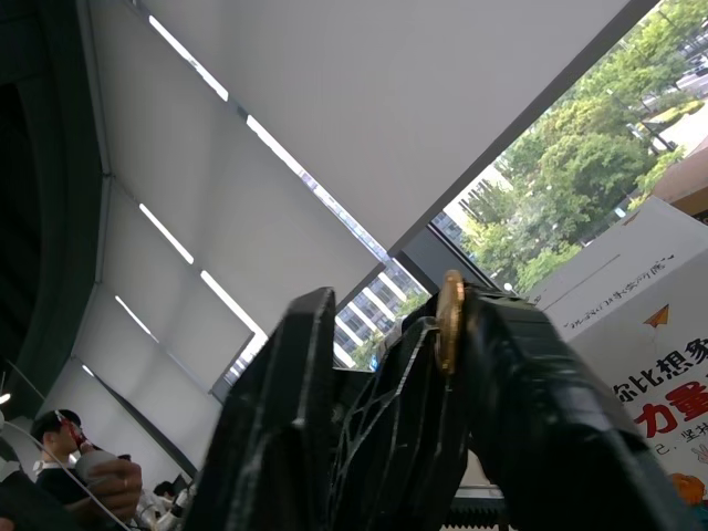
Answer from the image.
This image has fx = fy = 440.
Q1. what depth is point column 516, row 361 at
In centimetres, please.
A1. 6.6 centimetres

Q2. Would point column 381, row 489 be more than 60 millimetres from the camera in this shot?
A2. yep

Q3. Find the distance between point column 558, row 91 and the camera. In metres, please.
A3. 0.761 metres

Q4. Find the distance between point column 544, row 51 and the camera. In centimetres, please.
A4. 73.9 centimetres

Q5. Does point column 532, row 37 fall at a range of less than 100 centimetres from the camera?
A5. yep

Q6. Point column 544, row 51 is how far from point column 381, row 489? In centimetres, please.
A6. 83.7 centimetres

